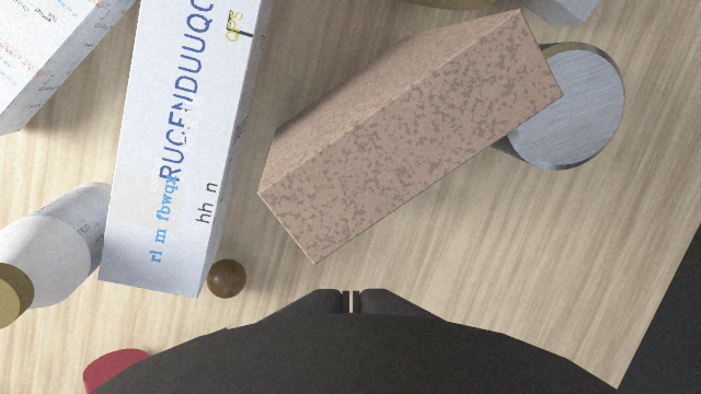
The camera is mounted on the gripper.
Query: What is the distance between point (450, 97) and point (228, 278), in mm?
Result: 233
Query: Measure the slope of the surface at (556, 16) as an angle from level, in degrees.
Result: 90
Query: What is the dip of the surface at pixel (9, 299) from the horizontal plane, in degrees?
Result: 0
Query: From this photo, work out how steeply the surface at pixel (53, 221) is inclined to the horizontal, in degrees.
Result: 90
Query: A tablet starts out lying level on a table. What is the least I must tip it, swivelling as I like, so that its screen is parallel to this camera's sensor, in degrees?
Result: 17
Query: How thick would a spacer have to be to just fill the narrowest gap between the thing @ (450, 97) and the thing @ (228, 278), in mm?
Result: 88
